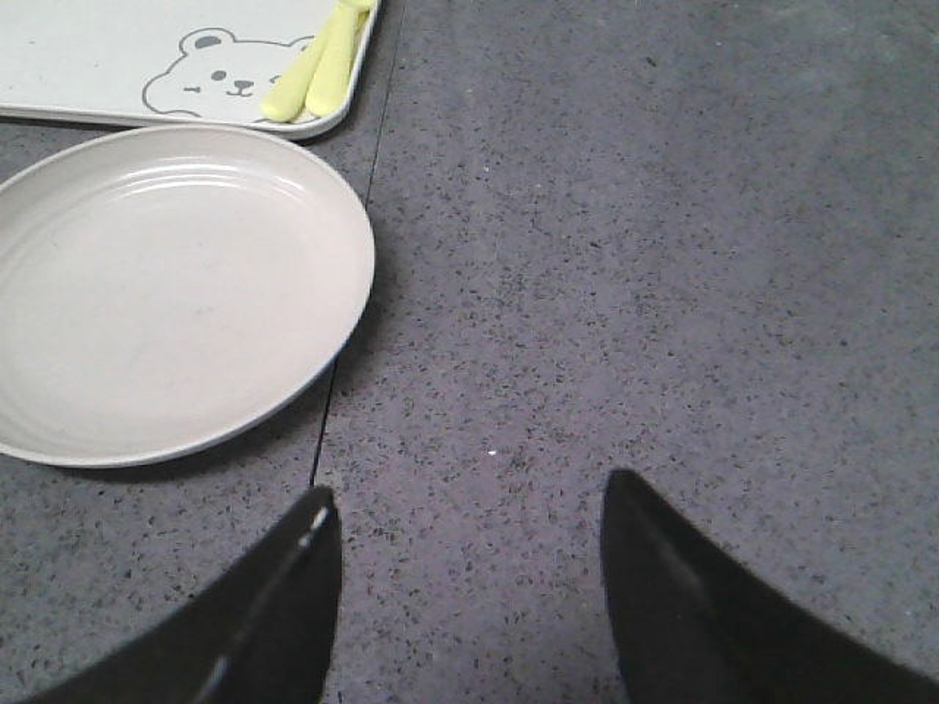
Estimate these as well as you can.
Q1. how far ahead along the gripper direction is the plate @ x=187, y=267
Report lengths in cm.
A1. 24.4

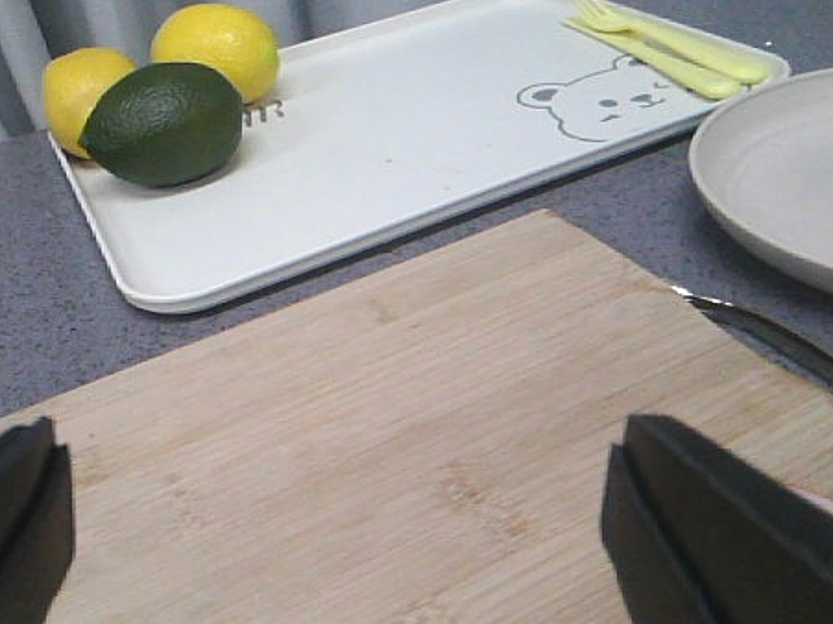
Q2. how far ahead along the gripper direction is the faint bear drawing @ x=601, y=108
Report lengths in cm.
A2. 40.2

